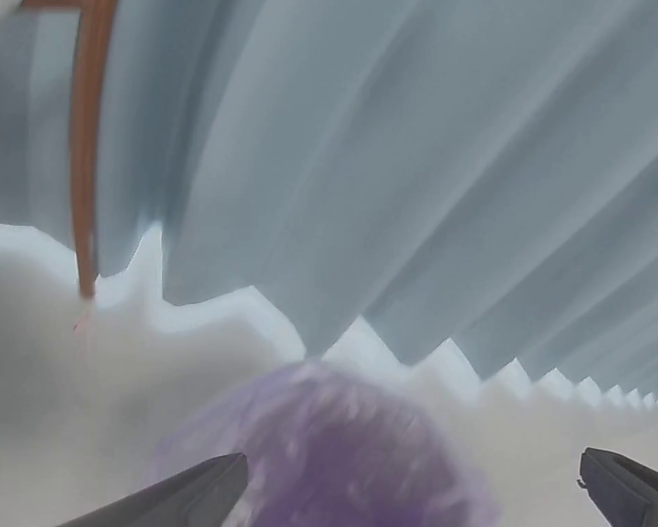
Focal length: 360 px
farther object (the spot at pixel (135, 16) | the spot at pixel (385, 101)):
spot at pixel (385, 101)
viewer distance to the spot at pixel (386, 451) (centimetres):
27
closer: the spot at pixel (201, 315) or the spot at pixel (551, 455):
spot at pixel (201, 315)
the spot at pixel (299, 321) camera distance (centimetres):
54
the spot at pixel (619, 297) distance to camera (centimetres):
57
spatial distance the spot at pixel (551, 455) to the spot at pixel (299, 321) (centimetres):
68
